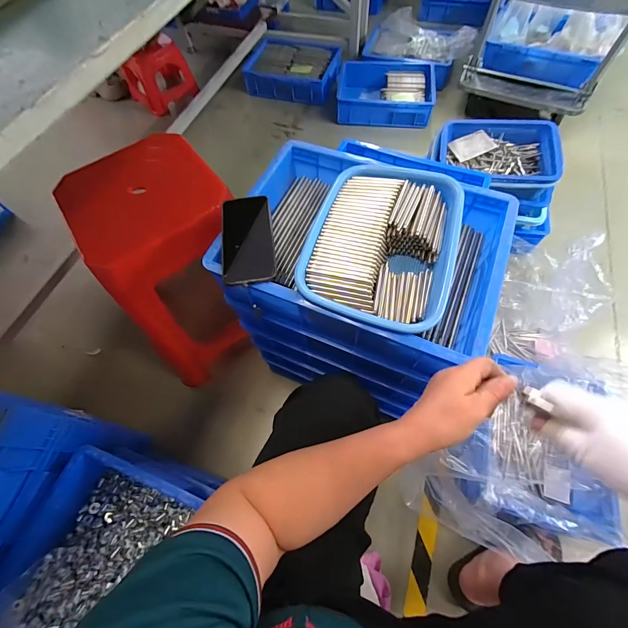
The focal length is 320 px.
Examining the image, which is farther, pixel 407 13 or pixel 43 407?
pixel 407 13

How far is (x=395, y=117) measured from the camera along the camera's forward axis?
1.35m

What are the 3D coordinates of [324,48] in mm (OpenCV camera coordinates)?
(50, -1273, 1521)

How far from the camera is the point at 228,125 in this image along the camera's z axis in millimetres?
1389

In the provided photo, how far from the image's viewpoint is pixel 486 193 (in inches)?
20.01

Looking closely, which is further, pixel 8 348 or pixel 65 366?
pixel 65 366

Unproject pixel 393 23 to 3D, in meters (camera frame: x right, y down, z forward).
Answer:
(0.375, -1.377, 1.505)

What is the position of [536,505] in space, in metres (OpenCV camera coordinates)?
(0.467, 0.402, 0.667)

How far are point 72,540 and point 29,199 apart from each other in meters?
1.28

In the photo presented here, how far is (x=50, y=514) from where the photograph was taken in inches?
20.41

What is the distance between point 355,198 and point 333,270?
0.15 m

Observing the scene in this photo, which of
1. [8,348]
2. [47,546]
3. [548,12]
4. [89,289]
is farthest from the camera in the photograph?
[548,12]

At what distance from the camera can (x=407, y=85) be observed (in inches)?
54.91

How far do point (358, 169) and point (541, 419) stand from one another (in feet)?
1.42

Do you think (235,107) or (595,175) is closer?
(595,175)

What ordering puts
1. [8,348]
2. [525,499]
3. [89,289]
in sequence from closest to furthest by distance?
[525,499] → [8,348] → [89,289]

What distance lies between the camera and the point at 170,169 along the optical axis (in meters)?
0.66

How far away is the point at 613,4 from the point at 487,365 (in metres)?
1.36

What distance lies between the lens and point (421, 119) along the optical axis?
134.1 cm

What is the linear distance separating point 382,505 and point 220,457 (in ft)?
1.38

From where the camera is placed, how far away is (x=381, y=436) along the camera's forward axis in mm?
324

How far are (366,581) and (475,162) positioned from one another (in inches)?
40.98

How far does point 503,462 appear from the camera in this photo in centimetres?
77.5
